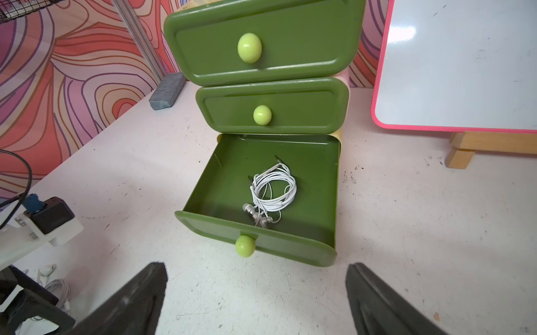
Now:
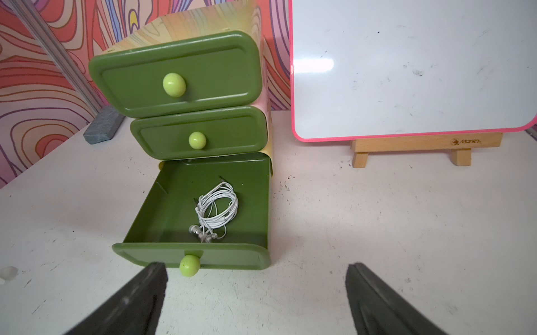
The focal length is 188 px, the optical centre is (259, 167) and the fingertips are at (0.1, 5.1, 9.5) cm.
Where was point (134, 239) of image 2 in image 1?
[192, 208]
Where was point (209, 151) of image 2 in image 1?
[273, 128]
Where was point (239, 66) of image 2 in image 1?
[333, 24]
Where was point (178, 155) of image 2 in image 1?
[239, 130]
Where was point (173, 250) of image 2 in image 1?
[229, 228]
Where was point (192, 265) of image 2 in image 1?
[248, 246]
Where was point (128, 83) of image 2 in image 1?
[200, 46]
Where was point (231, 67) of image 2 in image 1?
[321, 26]
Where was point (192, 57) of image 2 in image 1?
[275, 12]
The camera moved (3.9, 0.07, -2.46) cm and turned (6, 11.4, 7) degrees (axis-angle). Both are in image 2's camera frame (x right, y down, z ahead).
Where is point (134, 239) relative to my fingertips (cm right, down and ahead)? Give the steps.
Match in image 1: (192, 208)
Lens distortion: small
Without the rotation = (192, 208) rotated by (-6, -11.4, -7) degrees = (151, 246)
Shift in x = 151 - 134 = 17 px
Pixels from centre = 151 - 259 = -108 px
Depth = (focal length * move right - pixels from centre * move ahead) / shift = (188 * 3.9 - (-108) * (-2.46)) / 17 = (733.2 - 265.68) / 17 = 467.52 / 17 = 27.5 cm
Right of the camera ≈ -18.3 cm
Down from the camera ≈ 9.9 cm
Offset = (right, down, depth) - fingertips = (-18.3, 9.9, 27.5) - (0.1, 5.1, 9.5) = (-18.4, 4.8, 18.0) cm
Between the fingers? no
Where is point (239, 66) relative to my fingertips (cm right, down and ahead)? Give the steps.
Match in image 1: (333, 24)
Lens distortion: small
Without the rotation = (333, 24) rotated by (-6, -11.4, -7) degrees = (275, 54)
Shift in x = 275 - 239 = 36 px
Pixels from centre = 275 - 259 = 16 px
Depth = (focal length * move right - pixels from centre * move ahead) / shift = (188 * 3.9 - 16 * (-2.46)) / 36 = (733.2 - (-39.36)) / 36 = 772.56 / 36 = 21.5 cm
Right of the camera ≈ -2.2 cm
Down from the camera ≈ -10.8 cm
Offset = (right, down, depth) - fingertips = (-2.2, -10.8, 21.5) - (0.1, 5.1, 9.5) = (-2.3, -15.9, 12.0) cm
Between the fingers? no
